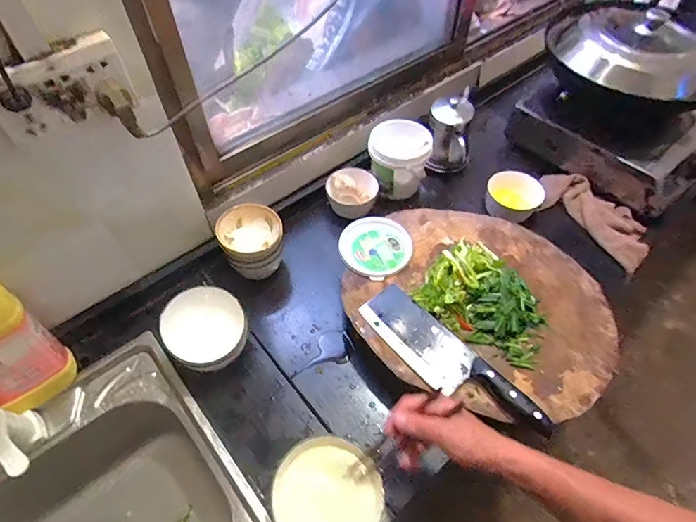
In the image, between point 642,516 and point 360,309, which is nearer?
point 642,516

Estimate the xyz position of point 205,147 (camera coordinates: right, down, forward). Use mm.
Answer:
(-240, -191, 677)

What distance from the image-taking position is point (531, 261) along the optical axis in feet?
2.346

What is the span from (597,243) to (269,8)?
3.218 ft

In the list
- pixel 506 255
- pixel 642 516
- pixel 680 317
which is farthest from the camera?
pixel 680 317

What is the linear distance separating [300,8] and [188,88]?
62.1cm

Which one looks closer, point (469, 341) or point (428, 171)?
point (469, 341)

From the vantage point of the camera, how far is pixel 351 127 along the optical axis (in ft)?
2.801

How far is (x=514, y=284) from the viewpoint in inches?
25.69

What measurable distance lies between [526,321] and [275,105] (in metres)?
0.770

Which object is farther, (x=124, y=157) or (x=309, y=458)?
(x=124, y=157)

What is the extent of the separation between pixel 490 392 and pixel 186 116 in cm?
59.4

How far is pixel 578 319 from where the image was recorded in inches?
25.35

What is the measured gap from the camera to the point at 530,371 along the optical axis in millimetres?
592

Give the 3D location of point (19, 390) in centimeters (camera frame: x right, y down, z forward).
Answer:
(-46.3, 18.2, 55.6)

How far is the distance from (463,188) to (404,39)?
1.307 feet

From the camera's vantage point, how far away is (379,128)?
830mm

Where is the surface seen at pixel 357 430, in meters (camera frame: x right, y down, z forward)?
(0.014, 0.256, 0.616)

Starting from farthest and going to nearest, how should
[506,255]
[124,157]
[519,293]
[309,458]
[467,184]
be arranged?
[467,184] → [506,255] → [519,293] → [124,157] → [309,458]

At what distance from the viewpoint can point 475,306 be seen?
0.629 m

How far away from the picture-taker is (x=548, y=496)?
1.327 feet

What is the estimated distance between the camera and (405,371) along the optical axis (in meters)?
0.594

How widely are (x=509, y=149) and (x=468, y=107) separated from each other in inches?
7.67
